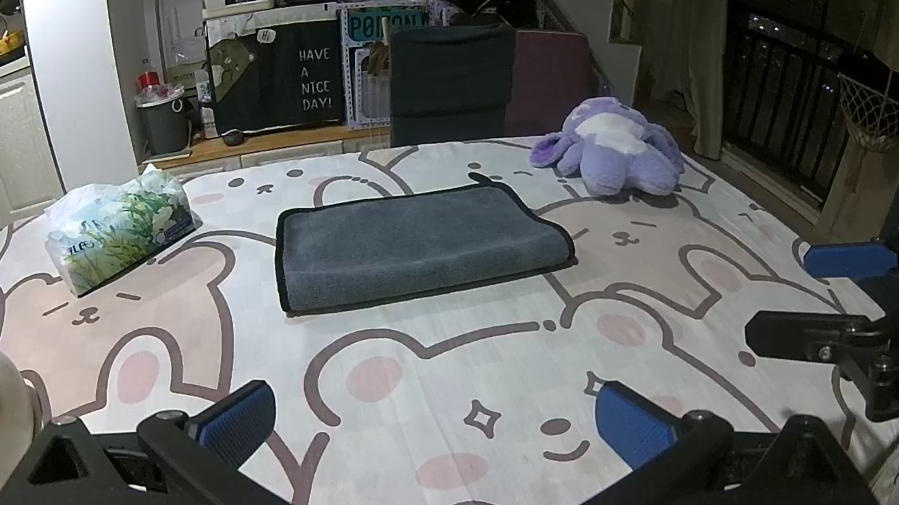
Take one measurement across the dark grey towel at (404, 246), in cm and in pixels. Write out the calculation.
Real span: about 30.3 cm
Endpoints: (275, 265), (555, 224)
Span in pixels = sqrt((555 - 275)^2 + (265 - 224)^2) = 283 px
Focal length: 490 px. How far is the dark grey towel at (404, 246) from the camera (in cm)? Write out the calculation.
Distance from the camera = focal length * real span / span in pixels = 490 * 30.3 / 283 = 52.5 cm
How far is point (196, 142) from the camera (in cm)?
210.6
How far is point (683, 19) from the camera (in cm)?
259.5
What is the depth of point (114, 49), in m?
1.610
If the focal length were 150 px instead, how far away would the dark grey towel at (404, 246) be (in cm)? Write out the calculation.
Distance from the camera = focal length * real span / span in pixels = 150 * 30.3 / 283 = 16.1 cm
